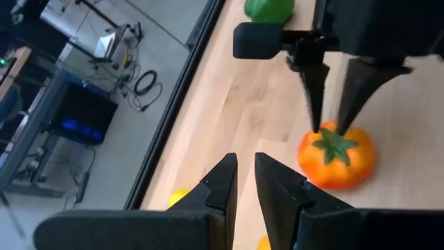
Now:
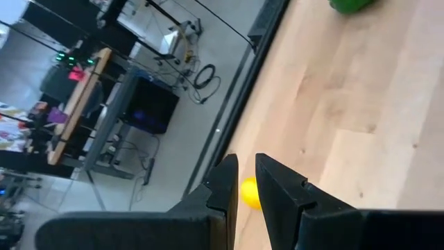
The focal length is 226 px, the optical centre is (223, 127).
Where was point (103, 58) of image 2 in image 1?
[19, 59]
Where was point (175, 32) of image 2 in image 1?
[113, 34]
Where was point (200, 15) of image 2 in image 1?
[138, 20]
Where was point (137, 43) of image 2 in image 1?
[67, 44]
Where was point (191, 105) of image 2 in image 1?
[131, 112]
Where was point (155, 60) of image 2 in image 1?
[90, 64]
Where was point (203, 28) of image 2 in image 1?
[144, 32]
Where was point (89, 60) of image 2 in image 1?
[2, 60]
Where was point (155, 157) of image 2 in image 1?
[90, 171]
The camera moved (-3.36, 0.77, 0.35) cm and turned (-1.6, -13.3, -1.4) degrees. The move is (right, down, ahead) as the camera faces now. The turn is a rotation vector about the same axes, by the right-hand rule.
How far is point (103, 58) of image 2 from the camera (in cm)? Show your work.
Same point in image 1: (19, 59)
Lens distortion: small
With the camera's turn undone = (19, 59) rotated by (1.6, 13.3, 1.4) degrees = (99, 59)
Shift in x = 99 - 103 = -4 px, too small to triangulate
Depth ~ 222.1 cm
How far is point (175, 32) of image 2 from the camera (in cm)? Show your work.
Same point in image 1: (113, 34)
Lens distortion: small
With the camera's turn undone = (113, 34) rotated by (1.6, 13.3, 1.4) degrees = (174, 32)
Shift in x = 174 - 175 = -1 px, too small to triangulate
Depth ~ 292.6 cm
